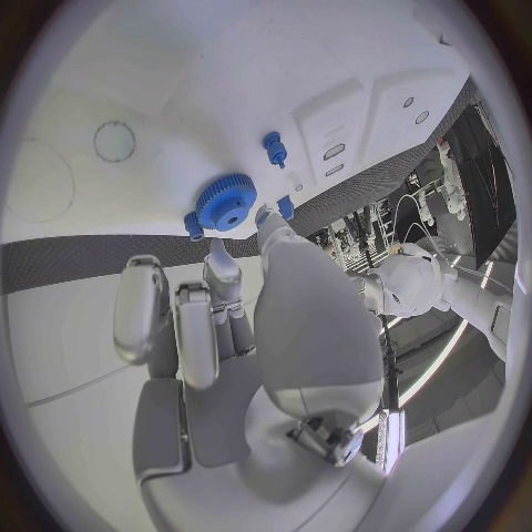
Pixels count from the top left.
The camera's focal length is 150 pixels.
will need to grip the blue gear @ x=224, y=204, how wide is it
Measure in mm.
58 mm

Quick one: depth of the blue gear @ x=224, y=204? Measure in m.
0.127 m

